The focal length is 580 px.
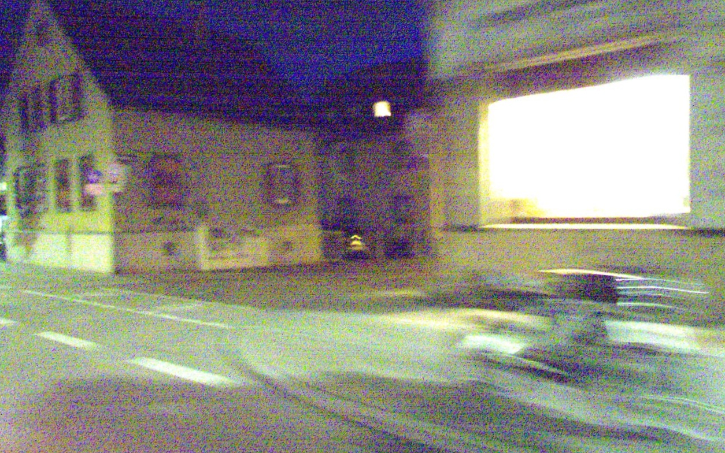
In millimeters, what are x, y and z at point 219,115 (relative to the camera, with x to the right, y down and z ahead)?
(-4929, -3709, 19714)

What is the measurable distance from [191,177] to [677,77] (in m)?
15.5

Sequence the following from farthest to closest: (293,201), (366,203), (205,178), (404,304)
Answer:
(366,203), (293,201), (205,178), (404,304)

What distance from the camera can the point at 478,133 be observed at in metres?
9.21

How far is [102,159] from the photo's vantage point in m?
17.5

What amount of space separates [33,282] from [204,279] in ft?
15.7

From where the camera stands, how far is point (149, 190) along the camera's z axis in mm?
18139

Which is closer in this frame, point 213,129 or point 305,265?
point 213,129

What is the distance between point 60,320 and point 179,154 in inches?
399

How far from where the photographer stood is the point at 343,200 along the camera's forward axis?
112 ft

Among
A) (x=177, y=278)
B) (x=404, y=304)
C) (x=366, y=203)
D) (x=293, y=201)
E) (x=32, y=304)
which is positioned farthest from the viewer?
(x=366, y=203)

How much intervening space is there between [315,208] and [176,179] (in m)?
6.40

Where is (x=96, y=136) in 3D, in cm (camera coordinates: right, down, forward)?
(-832, -275, 1787)

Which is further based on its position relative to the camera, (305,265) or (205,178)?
(305,265)

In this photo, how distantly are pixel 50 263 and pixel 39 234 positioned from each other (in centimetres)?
123

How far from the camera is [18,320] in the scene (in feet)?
31.9

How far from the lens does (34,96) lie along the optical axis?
20743 millimetres

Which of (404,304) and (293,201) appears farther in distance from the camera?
(293,201)

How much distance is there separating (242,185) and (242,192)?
25 cm

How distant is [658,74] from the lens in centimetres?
766

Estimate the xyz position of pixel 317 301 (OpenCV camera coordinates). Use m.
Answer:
(-0.92, 1.47, 11.68)

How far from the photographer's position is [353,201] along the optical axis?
3352 cm

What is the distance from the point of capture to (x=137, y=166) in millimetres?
17920
